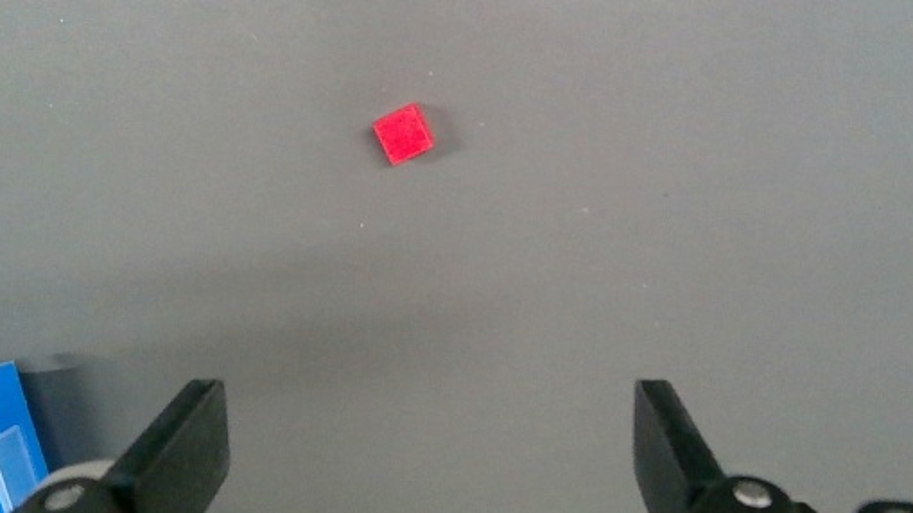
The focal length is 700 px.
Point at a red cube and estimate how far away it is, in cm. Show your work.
Position in the image: (404, 131)
Edge pixels: (393, 112), (415, 155)
Size in the image = √((415 − 393)² + (155 − 112)²) = 48 px
True size ≈ 3.9 cm
Depth = focal length × true size ÷ size in the image = 700 × 3.9 ÷ 48 = 56.9 cm
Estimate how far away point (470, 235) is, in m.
0.60
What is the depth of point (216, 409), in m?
0.15
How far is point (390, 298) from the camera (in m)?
0.60
